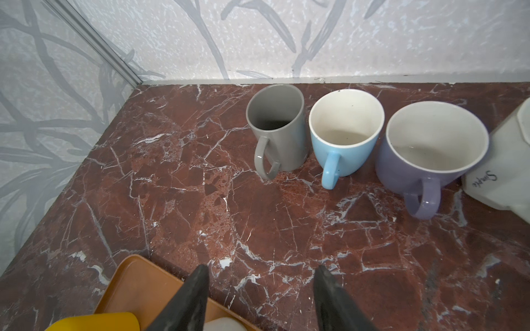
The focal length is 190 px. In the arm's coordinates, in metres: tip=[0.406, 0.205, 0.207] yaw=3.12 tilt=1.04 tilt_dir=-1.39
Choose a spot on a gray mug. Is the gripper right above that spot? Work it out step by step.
Gray mug: pixel (275, 108)
Where the gripper would land: (301, 280)
Gap right in the image ≈ -0.004 m
Gap up in the image ≈ 0.218 m
Image right, in the arm's axes = (cos(yaw), sin(yaw)) = (cos(3.12), sin(3.12)) = (-1.000, 0.022)
Image up, in the arm's axes = (-sin(yaw), cos(yaw)) = (-0.022, -1.000)
Move = gap right × image right + gap up × image up = -0.004 × (-1.000, 0.022) + 0.218 × (-0.022, -1.000) = (-0.001, -0.218) m
New position = tip + move = (0.406, 0.205) + (-0.001, -0.218) = (0.405, -0.013) m
Distance to move = √((-0.001)² + (-0.218)²) = 0.218 m
Lined up (within 0.02 m)? 0.218 ≥ 0.02, so no
